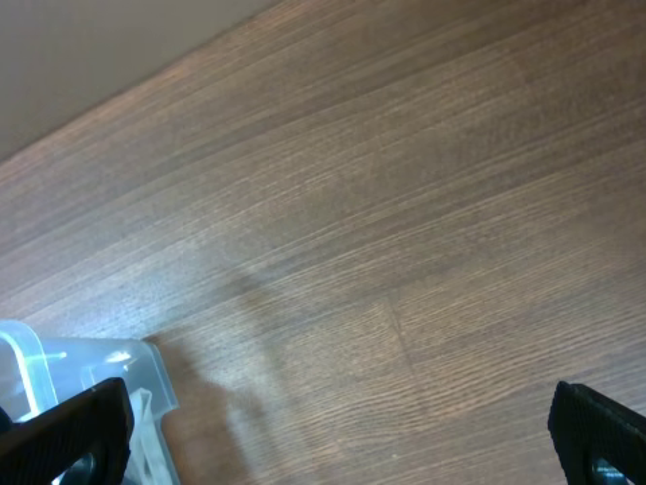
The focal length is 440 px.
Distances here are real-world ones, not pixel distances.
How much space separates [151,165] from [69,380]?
209 mm

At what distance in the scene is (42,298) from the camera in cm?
43.7

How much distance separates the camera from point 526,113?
0.333 meters

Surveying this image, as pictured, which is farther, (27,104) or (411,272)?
(27,104)

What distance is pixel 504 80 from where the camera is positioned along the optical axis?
34.1 centimetres

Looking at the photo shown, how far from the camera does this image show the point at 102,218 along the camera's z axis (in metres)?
0.429

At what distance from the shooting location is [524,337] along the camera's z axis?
1.027 ft

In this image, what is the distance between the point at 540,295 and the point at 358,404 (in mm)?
161

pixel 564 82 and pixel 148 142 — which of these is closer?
pixel 564 82

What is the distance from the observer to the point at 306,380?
35.4 cm

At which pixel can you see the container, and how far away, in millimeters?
(47, 371), 267 millimeters

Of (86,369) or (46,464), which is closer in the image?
(46,464)

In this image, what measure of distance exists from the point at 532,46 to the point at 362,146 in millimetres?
157

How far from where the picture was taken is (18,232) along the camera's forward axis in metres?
0.456

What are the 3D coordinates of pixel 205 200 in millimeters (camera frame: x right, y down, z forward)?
(-105, -38, 401)

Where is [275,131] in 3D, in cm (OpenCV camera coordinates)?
(-4.2, -9.9, 39.1)

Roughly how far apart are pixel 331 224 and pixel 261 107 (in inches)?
5.04

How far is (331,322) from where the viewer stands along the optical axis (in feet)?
1.163
